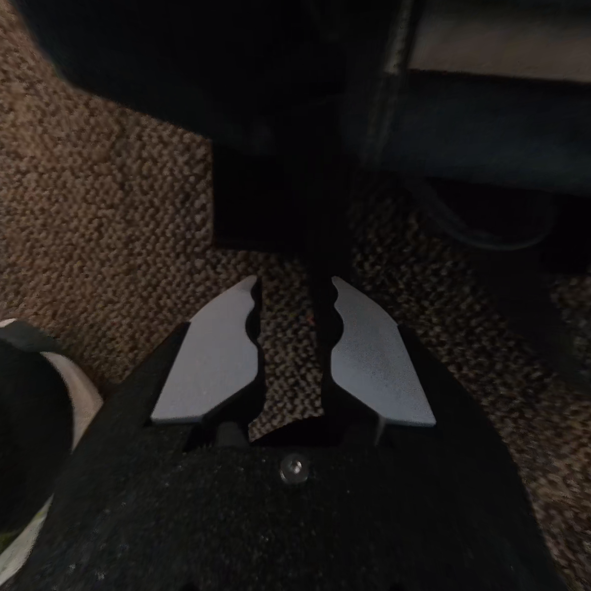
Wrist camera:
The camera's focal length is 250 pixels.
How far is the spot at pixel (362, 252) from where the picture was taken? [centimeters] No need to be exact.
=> Looks like 16 centimeters.
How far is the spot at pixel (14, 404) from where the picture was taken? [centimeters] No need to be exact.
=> Looks like 16 centimeters.
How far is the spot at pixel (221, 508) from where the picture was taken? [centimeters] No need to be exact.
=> Looks like 4 centimeters.
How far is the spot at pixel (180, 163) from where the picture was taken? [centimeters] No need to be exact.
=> Looks like 17 centimeters.
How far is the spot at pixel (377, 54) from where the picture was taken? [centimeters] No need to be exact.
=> Looks like 8 centimeters.
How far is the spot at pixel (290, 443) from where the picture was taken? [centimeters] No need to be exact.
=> Looks like 18 centimeters.
